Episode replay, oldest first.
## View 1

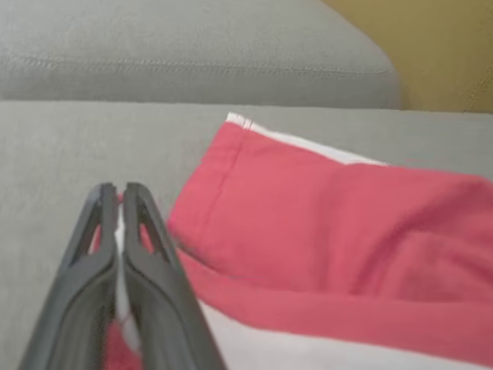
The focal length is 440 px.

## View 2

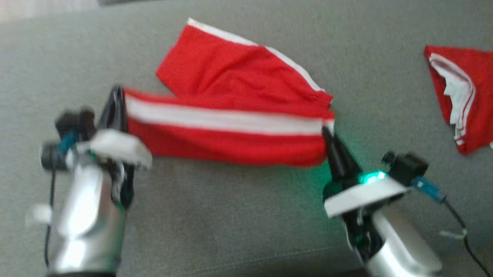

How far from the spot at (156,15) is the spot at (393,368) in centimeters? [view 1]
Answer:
45.7 cm.
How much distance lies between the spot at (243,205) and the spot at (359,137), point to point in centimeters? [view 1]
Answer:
15.6 cm.
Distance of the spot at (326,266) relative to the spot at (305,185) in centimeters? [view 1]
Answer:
5.5 cm.
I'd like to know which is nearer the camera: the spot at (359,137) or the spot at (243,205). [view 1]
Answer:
The spot at (243,205).
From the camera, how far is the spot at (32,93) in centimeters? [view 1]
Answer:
42.1 cm.
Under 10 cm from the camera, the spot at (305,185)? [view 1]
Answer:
Nope.
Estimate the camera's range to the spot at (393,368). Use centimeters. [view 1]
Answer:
17.9 cm.
